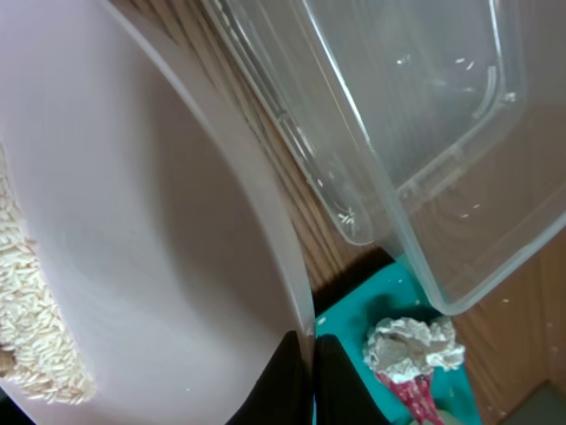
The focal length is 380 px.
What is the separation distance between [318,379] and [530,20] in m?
0.281

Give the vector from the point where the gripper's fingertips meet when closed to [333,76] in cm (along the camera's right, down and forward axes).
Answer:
(2.4, -11.6, 13.5)

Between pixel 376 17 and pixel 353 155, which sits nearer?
pixel 376 17

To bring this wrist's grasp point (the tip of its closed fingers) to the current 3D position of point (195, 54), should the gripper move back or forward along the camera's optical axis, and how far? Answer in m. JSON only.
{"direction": "forward", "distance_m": 0.104}

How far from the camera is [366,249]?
300 millimetres

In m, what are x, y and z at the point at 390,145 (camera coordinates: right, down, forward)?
(0.077, -0.047, 0.267)

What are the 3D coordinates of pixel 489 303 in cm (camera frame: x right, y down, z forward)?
(23.2, 10.2, 41.1)

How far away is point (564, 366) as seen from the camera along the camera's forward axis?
577 millimetres

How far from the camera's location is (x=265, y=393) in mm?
63

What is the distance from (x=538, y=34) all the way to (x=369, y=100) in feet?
0.405

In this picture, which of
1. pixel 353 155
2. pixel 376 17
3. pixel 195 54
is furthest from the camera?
pixel 353 155

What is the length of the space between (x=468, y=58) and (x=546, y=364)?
20.23 inches

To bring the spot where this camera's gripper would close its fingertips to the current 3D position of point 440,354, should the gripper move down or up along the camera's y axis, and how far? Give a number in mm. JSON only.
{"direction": "down", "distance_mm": 88}

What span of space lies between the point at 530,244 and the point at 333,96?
14.4 cm

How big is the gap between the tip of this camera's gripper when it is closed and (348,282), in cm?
21.7

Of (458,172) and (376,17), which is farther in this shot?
(458,172)

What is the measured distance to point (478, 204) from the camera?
1.105 ft

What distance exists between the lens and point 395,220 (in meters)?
0.156

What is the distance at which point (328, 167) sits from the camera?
0.254m

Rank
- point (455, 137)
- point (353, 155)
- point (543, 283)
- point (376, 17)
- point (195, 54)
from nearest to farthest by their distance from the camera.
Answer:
point (195, 54), point (376, 17), point (353, 155), point (455, 137), point (543, 283)

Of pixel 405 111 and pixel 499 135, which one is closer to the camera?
pixel 405 111

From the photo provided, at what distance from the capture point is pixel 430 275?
0.174 meters

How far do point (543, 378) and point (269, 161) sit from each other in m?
0.598

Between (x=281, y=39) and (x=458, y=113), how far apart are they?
0.151 m

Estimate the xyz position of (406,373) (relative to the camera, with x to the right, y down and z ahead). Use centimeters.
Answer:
(10.1, 13.2, 30.6)

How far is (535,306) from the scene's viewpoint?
0.459m

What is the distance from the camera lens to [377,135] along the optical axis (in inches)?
10.18
